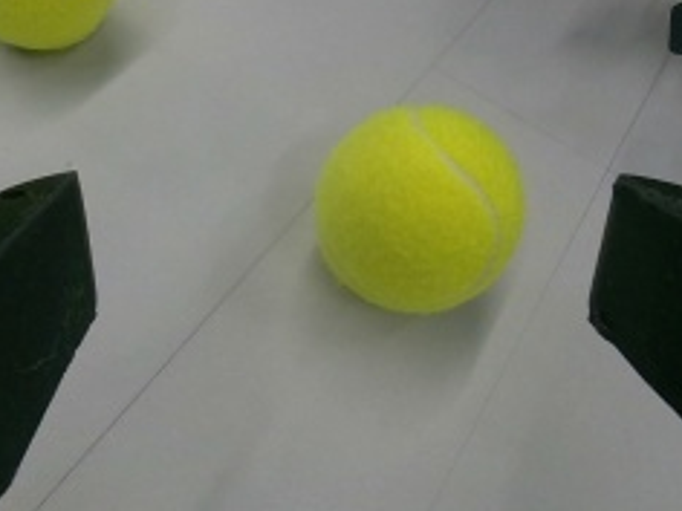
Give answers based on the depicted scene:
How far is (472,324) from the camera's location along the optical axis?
0.23 metres

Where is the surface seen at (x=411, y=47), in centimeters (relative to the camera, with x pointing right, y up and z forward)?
(3.3, 10.0, 30.4)

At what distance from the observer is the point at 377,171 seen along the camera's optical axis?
0.18 m

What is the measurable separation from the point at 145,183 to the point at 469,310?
12.7cm

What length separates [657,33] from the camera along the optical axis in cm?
35.4

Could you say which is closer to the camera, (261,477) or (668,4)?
(261,477)

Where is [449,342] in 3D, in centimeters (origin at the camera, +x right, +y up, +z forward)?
(3.7, -3.0, 22.1)

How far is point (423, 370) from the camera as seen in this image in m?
0.21

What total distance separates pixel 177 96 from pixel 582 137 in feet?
0.60

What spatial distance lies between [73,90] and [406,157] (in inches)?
5.72

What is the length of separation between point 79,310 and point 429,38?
25.8cm

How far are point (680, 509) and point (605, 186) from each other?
134mm

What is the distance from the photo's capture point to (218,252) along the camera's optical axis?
0.22 meters

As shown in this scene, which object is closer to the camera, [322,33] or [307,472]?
[307,472]

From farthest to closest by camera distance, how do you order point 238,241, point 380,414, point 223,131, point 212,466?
point 223,131, point 238,241, point 380,414, point 212,466

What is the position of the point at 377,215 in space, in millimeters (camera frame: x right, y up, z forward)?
(10, 11, 179)

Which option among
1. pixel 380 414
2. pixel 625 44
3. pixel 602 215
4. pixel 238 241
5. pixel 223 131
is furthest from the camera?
pixel 625 44

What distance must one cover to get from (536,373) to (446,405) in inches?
1.47

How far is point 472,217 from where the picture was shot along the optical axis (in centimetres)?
17.9

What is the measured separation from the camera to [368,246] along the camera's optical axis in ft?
0.60

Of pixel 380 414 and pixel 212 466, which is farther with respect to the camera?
pixel 380 414

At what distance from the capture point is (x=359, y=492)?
0.612 feet

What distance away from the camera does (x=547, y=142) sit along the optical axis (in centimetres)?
28.8
